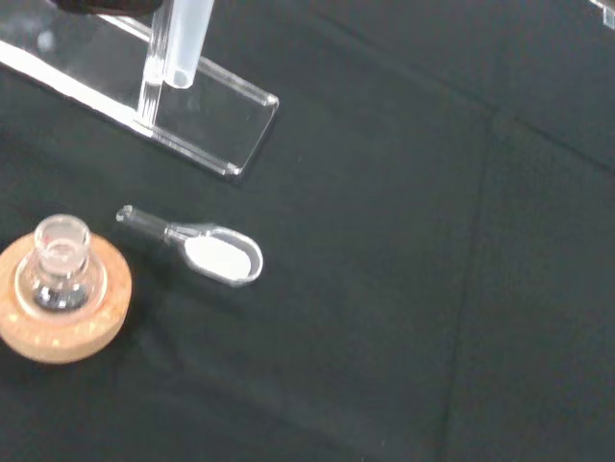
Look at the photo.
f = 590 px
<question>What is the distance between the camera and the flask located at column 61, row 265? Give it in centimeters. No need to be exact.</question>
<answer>around 32 centimeters</answer>
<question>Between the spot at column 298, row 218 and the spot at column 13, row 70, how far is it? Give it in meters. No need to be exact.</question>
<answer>around 0.24 meters</answer>
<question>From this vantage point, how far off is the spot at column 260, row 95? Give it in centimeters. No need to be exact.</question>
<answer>around 53 centimeters</answer>
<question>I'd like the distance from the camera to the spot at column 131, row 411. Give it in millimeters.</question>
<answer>around 363 millimeters</answer>
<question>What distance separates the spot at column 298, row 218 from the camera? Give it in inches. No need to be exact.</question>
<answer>around 19 inches</answer>
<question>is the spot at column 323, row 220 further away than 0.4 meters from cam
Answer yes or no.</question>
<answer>yes</answer>
